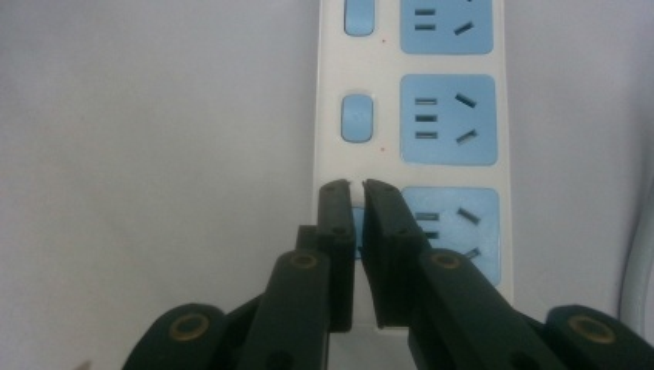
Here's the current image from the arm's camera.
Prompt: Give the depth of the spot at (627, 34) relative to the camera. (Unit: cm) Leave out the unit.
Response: 15.2

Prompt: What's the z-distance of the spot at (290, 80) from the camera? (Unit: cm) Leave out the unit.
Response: 16.0

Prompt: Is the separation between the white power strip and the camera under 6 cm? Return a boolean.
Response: false

